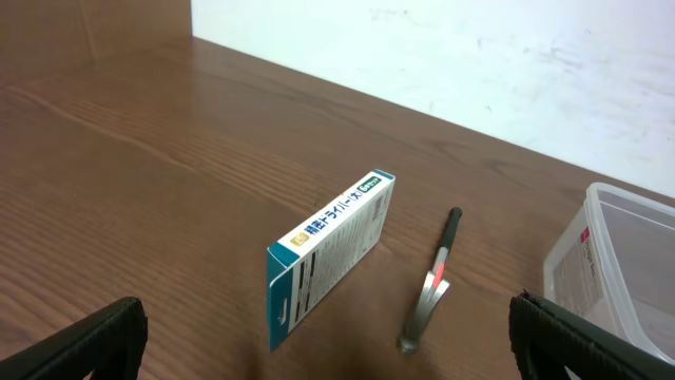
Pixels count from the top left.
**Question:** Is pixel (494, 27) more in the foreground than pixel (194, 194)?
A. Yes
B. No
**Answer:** B

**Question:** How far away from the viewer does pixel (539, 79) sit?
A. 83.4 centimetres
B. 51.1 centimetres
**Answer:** B

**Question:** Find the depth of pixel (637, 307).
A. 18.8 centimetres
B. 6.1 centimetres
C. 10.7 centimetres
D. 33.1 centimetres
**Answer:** D

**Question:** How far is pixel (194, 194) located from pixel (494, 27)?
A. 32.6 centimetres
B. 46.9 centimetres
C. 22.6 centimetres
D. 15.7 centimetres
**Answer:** B

